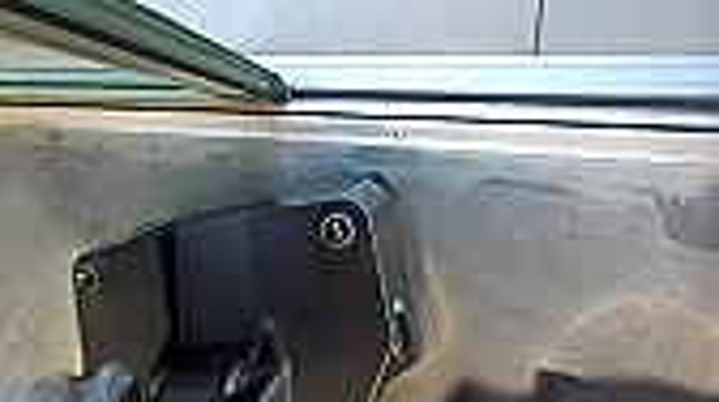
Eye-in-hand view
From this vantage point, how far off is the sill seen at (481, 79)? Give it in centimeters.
78.0 cm
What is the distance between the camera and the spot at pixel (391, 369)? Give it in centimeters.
63.0 cm
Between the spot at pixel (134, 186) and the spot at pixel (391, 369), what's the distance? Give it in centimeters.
83.5 cm
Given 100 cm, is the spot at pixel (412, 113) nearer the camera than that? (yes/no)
yes
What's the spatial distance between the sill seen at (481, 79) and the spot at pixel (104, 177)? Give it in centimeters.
100.6 cm
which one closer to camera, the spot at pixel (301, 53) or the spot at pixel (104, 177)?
the spot at pixel (301, 53)
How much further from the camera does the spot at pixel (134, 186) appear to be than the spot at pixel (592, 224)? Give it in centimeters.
27.8 cm
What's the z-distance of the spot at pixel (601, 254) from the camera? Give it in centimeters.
75.9 cm
